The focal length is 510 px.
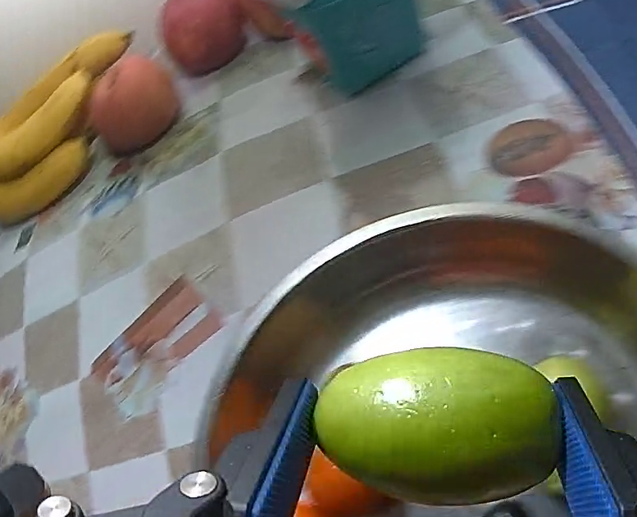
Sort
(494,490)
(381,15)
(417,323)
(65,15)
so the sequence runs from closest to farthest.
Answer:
(494,490) < (417,323) < (381,15) < (65,15)

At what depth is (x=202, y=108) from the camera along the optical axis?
377mm

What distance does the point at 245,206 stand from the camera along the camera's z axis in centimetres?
30.8

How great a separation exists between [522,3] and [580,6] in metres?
0.043

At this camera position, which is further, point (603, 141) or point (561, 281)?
point (603, 141)

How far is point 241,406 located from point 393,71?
0.764 ft

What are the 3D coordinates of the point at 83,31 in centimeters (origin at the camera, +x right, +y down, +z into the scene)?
(-23.8, -21.2, 41.4)

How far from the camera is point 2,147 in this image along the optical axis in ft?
1.213

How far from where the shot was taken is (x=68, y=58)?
0.377 meters

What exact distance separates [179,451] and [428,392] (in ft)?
0.651

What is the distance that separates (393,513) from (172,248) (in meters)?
0.207

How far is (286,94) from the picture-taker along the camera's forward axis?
34.7 centimetres

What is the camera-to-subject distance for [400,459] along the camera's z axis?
95 mm

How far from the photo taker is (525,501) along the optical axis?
180 mm

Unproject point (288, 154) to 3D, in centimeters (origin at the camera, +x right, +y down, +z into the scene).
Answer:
(-2.0, -6.6, 31.6)

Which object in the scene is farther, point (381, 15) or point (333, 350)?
point (381, 15)

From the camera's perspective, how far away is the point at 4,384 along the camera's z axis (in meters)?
0.332

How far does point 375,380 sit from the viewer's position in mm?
105

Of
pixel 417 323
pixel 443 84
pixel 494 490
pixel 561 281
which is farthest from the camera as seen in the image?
pixel 443 84

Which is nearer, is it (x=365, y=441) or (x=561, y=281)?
(x=365, y=441)

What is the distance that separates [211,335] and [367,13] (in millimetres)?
206

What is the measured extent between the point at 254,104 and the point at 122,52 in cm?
14.7

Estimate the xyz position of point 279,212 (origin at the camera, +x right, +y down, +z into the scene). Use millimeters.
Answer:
(-23, -27, 295)
